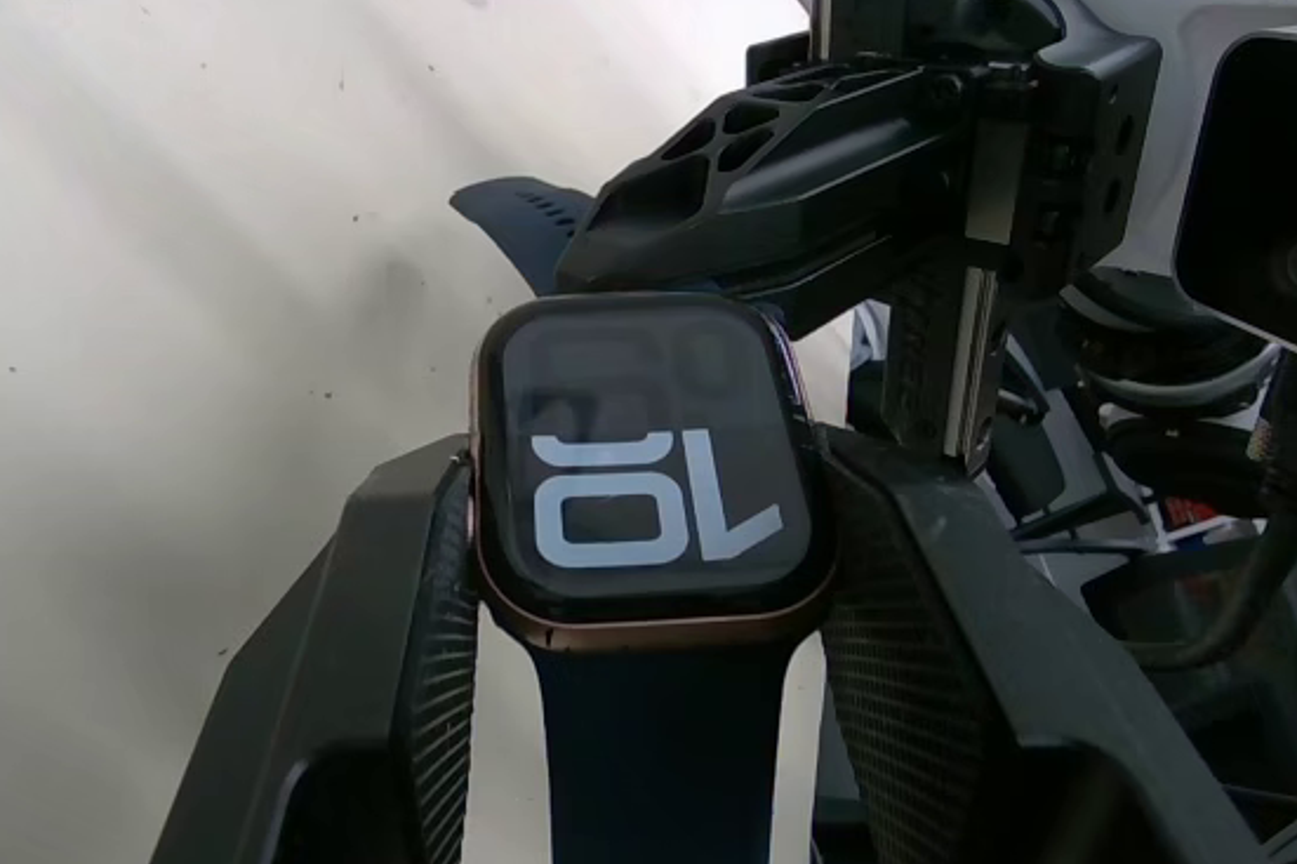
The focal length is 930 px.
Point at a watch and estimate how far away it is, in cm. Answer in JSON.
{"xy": [653, 488], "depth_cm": 8.9}
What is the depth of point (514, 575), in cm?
8.3
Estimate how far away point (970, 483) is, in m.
0.08
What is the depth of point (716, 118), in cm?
12.6
